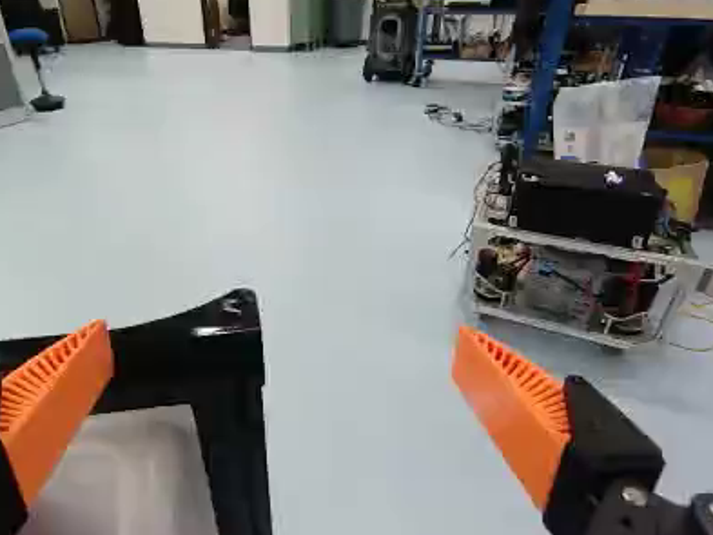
The scene depth at the low cart located at x=588, y=292 is 1.34 metres.
From the lens, the spot at pixel x=414, y=48 is about 4.59 metres away.
Between the spot at pixel x=510, y=318 and the spot at pixel x=354, y=231, the more distant from the lens is the spot at pixel x=354, y=231.
The spot at pixel x=541, y=102 appears at a camera distance of 2.00 metres.
The spot at pixel x=414, y=48 and the low cart located at x=588, y=292 are 4.03 metres apart.
